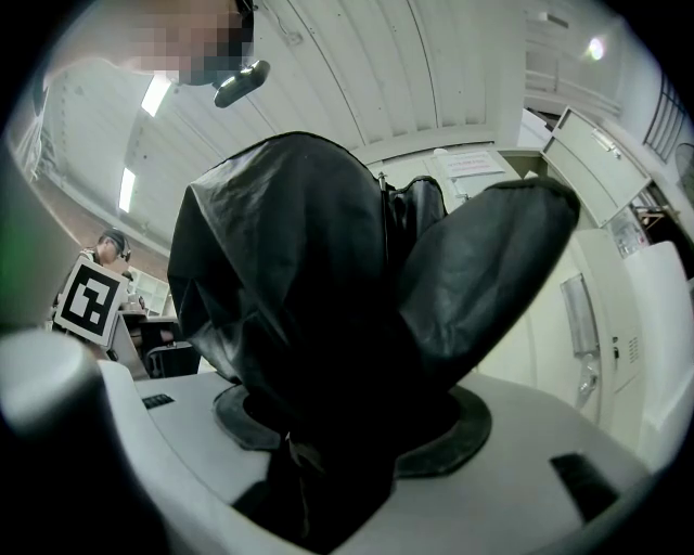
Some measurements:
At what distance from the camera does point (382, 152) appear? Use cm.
The camera is 46.5 centimeters from point (382, 152).
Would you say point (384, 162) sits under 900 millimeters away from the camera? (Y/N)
Y
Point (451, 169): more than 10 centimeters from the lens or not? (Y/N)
Y
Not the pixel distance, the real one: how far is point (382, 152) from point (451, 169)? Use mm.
Best guess: 247 millimeters.
